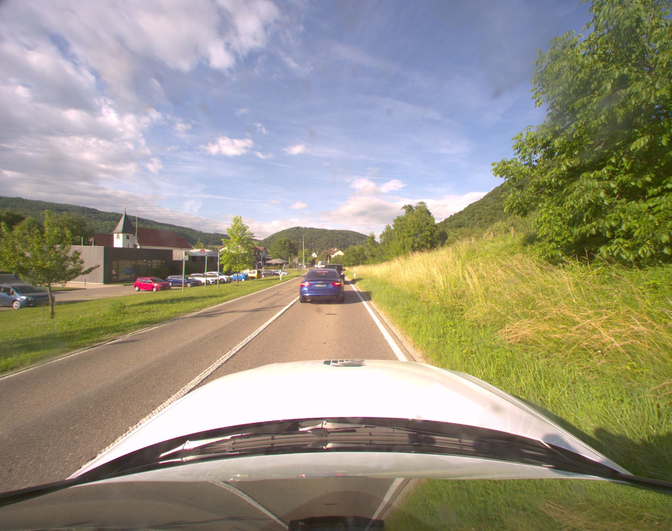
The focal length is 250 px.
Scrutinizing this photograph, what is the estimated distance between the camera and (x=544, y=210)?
778cm

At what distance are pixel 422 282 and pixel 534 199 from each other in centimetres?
495

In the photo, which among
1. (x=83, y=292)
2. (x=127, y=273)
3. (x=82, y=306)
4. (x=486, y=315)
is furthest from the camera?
(x=127, y=273)

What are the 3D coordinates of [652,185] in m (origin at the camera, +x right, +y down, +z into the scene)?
(6.69, -1.66, 5.40)

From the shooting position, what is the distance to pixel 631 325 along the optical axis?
10.5 ft

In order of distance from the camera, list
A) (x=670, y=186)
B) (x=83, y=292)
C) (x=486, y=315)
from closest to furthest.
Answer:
1. (x=486, y=315)
2. (x=670, y=186)
3. (x=83, y=292)

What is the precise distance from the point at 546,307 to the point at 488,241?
1080 centimetres

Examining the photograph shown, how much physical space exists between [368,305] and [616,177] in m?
7.24

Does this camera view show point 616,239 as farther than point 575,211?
Yes

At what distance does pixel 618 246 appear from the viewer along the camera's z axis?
5404mm

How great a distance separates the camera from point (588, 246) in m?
6.46

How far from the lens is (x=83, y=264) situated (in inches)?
480

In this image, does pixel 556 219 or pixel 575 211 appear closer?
pixel 575 211

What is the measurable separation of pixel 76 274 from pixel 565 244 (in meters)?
18.2

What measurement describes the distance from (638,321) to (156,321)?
10033mm

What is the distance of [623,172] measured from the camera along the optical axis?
5445 millimetres

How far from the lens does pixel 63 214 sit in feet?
204

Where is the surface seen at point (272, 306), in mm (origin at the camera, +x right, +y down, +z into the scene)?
(-2610, 1579, 9552)

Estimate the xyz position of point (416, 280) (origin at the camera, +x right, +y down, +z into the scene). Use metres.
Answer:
(3.34, 0.72, 11.10)

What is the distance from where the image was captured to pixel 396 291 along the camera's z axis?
446 inches

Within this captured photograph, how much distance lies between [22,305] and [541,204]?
2912cm

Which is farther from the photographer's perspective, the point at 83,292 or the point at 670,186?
the point at 83,292

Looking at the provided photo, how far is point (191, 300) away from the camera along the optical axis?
13834mm
